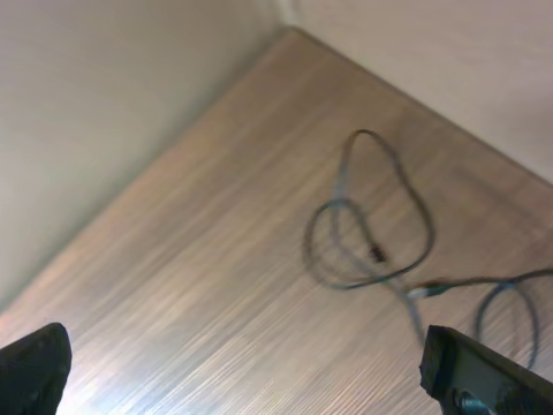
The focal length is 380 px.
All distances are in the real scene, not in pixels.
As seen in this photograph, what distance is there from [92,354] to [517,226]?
47.7cm

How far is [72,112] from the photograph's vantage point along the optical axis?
392mm

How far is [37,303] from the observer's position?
47.3cm

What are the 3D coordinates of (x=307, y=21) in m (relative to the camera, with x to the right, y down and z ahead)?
(0.038, -0.239, 0.481)

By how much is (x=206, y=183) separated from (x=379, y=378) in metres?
0.29

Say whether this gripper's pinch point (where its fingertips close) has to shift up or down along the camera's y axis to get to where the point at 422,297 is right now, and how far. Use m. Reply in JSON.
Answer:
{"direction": "down", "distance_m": 0.051}

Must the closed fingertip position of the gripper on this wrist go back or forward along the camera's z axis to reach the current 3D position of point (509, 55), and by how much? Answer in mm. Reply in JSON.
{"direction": "forward", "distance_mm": 196}

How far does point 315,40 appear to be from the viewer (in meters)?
0.49

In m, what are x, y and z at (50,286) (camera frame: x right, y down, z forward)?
(-0.303, 0.106, 0.477)

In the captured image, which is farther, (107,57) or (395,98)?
(395,98)

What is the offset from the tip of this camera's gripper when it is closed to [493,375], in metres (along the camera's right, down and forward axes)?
(0.048, -0.002, -0.021)

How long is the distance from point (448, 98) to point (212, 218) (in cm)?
28.6

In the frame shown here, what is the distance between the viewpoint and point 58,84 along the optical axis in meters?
0.36

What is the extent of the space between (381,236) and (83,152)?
0.36m

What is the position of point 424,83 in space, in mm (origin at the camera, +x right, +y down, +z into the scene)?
(154, -129, 398)

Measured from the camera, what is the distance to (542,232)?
357mm

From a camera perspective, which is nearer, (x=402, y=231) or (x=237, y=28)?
(x=402, y=231)

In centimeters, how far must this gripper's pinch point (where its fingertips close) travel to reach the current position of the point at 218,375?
33.0

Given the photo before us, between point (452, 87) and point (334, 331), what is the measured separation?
0.26 metres

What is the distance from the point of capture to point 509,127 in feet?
1.16

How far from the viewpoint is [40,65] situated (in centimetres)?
34.0

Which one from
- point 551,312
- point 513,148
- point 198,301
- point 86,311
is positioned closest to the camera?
point 551,312

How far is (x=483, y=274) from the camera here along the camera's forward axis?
14.07 inches

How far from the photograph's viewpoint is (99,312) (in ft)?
1.46

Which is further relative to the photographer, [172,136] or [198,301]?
[172,136]

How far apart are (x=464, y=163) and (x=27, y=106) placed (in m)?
0.45

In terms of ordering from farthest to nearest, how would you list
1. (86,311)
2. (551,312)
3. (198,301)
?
(86,311) > (198,301) > (551,312)
